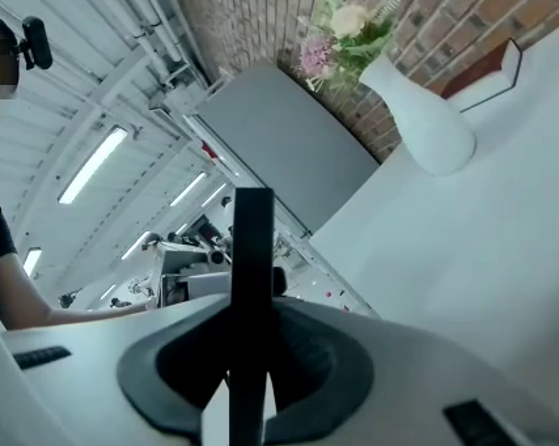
Query: Give me the depth of the spot at x=128, y=67. [centimetres]
Result: 119.0 cm
Query: What is the depth value of the spot at x=156, y=144 (centimetres)?
Result: 279.1 cm
Query: Camera-wise, the spot at x=279, y=72 or the spot at x=369, y=190, which is closer?
Result: The spot at x=369, y=190
Query: Can you tell me whether the spot at x=202, y=136 or the spot at x=240, y=255 is closer to the camera?
Result: The spot at x=240, y=255
Query: Looking at this photo, what's the depth of the spot at x=288, y=174 (centimetres)?
Result: 90.5 cm
Query: I need the actual distance from the spot at x=240, y=255 to the spot at x=288, y=174, not the on-screen one. [centimetres]
Result: 84.7 cm
